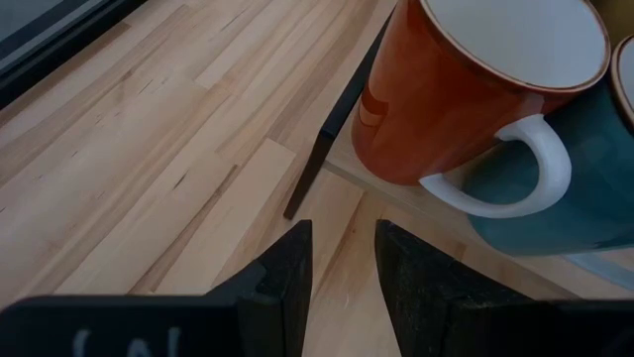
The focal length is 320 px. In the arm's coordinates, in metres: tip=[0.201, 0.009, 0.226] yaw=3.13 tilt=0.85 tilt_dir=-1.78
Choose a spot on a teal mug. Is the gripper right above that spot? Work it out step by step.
Teal mug: pixel (584, 188)
Going straight down, the gripper lands at: (277, 310)
Error right in the image ~ 0.110 m
Error up in the image ~ 0.028 m
Image right, in the arm's axes = (cos(yaw), sin(yaw)) = (cos(3.13), sin(3.13)) = (-1.000, 0.012)
Image up, in the arm's axes = (-sin(yaw), cos(yaw)) = (-0.012, -1.000)
Move = error right * image right + error up * image up = 0.110 * (-1.000, 0.012) + 0.028 * (-0.012, -1.000) = (-0.110, -0.027) m
New position = tip + move = (0.201, 0.009) + (-0.110, -0.027) = (0.091, -0.018) m
Length of the move = sqrt((-0.110)**2 + (-0.027)**2) = 0.113 m
Lined up (within 0.02 m)? 0.113 >= 0.02, so no
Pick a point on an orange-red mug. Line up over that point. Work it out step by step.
Orange-red mug: pixel (466, 89)
Going straight down, the gripper lands at: (277, 310)
Error right in the image ~ 0.044 m
Error up in the image ~ 0.057 m
Image right, in the arm's axes = (cos(yaw), sin(yaw)) = (cos(3.13), sin(3.13)) = (-1.000, 0.012)
Image up, in the arm's axes = (-sin(yaw), cos(yaw)) = (-0.012, -1.000)
Move = error right * image right + error up * image up = 0.044 * (-1.000, 0.012) + 0.057 * (-0.012, -1.000) = (-0.045, -0.056) m
New position = tip + move = (0.201, 0.009) + (-0.045, -0.056) = (0.156, -0.047) m
Length of the move = sqrt((-0.045)**2 + (-0.056)**2) = 0.072 m
Lined up before the move (within 0.02 m)? 0.072 >= 0.02, so no
